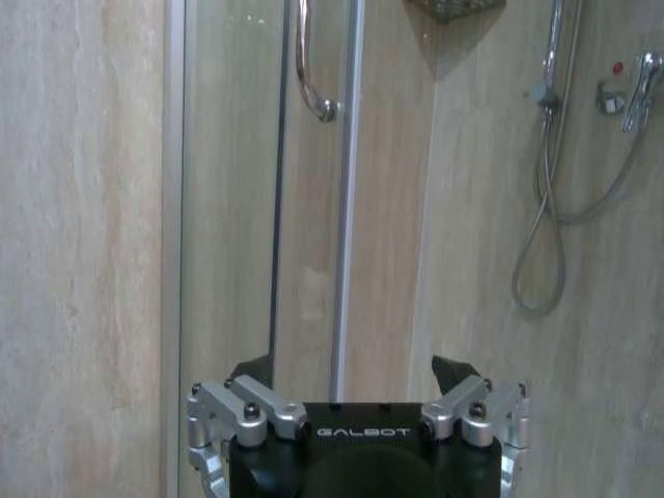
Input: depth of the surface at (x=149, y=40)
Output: 0.623 meters
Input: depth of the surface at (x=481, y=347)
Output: 1.048 meters
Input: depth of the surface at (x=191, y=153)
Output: 0.631 meters
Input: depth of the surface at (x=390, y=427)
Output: 0.135 meters
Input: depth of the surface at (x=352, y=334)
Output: 1.029 meters
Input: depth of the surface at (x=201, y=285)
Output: 0.622 meters
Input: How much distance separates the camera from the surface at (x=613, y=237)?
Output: 0.810 meters
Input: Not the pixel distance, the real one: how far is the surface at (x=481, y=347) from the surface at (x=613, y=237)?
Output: 0.404 meters
